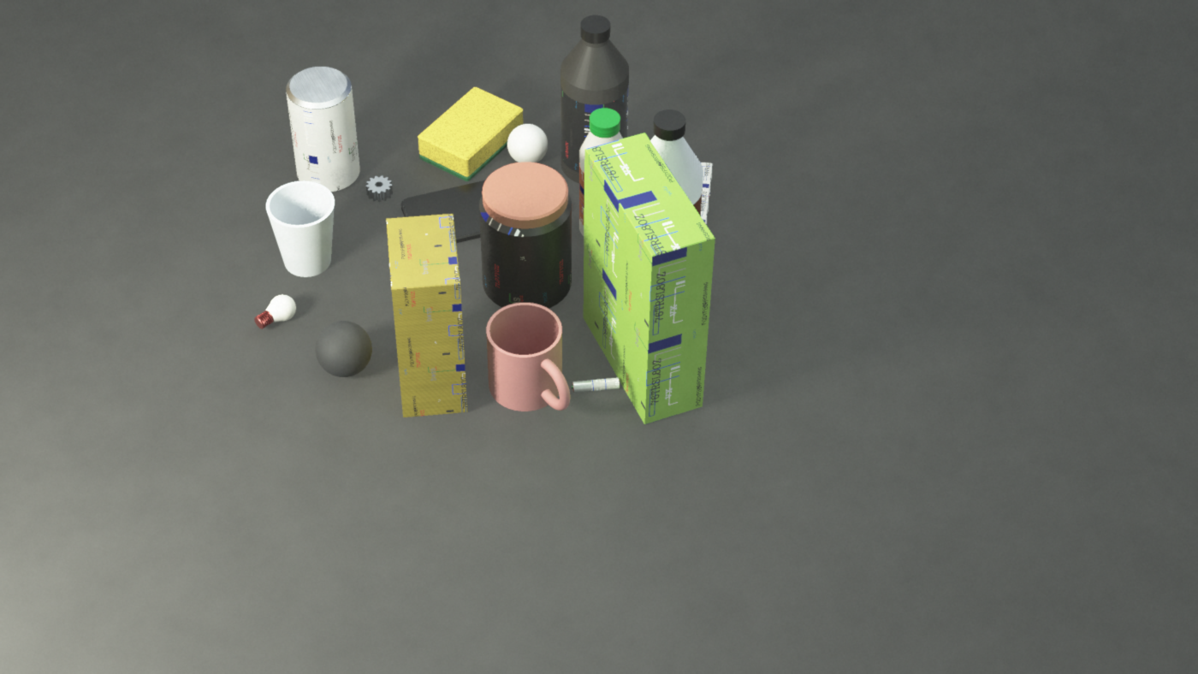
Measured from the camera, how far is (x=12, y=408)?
1878mm

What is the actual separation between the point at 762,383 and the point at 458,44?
604mm

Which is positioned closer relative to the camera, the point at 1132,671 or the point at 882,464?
the point at 1132,671

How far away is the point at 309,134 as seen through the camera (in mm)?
2026

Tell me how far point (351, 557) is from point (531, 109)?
2.062ft

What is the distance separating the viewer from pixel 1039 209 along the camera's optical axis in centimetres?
208.4

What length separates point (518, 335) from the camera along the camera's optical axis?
1904mm

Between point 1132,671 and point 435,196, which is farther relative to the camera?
point 435,196

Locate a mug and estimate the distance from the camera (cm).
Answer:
[526,372], 184.3 cm

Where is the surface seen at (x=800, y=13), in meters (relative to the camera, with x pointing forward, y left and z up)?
(2.307, -0.233, 0.375)

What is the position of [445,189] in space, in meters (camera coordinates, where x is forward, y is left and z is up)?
(2.081, 0.160, 0.154)

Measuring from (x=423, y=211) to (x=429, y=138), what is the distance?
89mm

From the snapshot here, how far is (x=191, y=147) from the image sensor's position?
213.4cm

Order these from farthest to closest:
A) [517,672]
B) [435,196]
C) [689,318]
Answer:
[435,196] > [689,318] > [517,672]

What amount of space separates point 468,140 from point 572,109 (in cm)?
13.0

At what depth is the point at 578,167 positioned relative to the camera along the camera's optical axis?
2086mm

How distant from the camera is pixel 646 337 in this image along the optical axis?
1791 millimetres

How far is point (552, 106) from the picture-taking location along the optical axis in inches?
86.13

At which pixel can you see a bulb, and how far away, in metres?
[276,311], 1.941 metres
